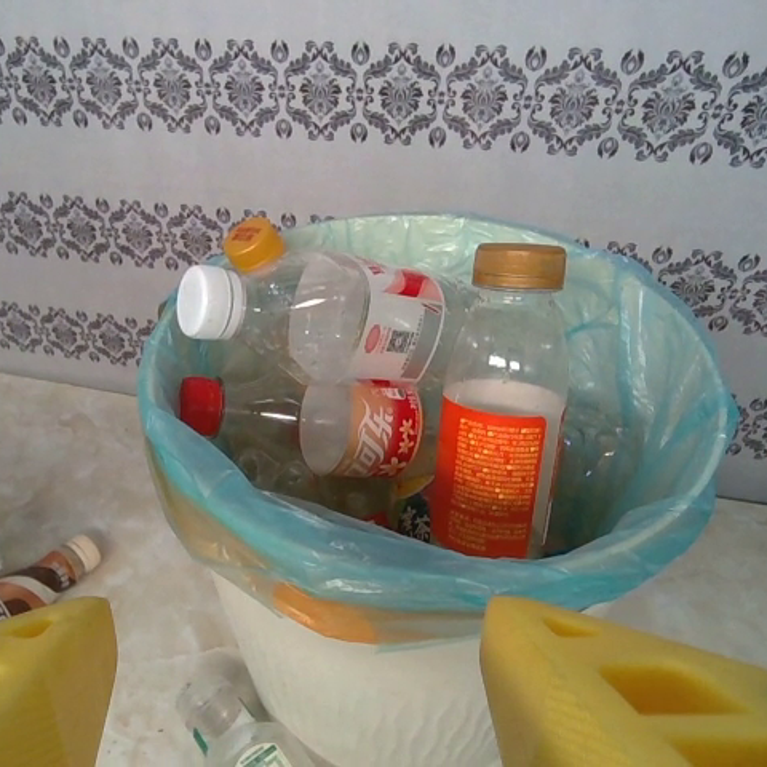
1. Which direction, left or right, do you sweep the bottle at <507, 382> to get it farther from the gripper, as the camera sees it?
Right.
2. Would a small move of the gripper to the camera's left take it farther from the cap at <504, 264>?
Yes.
